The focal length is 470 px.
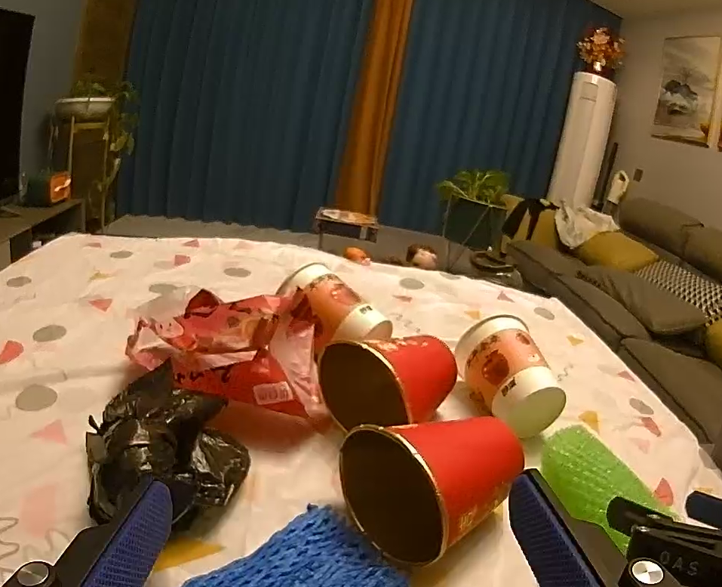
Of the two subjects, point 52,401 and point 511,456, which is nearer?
point 511,456

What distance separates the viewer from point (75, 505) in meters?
0.184

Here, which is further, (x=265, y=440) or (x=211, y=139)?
(x=211, y=139)

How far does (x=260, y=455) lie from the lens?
0.258 m

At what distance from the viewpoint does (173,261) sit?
543mm

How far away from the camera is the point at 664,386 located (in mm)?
1256

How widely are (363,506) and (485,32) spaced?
3615 millimetres

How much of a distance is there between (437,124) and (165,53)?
2.064 meters

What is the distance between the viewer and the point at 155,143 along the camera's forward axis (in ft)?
10.046

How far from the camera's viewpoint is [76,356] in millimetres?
309

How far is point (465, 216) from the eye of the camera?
143.2 centimetres

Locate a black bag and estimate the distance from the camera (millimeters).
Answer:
[166, 451], 174 millimeters

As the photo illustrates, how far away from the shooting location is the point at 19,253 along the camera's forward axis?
1406mm

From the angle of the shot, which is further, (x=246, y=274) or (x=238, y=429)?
(x=246, y=274)

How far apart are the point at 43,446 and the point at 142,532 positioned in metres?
0.195

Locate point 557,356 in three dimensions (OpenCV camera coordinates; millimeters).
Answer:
(225, 66, 487)

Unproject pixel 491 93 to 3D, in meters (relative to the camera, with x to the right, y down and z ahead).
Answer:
(0.986, -1.539, 3.172)

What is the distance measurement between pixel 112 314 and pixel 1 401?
15.7cm
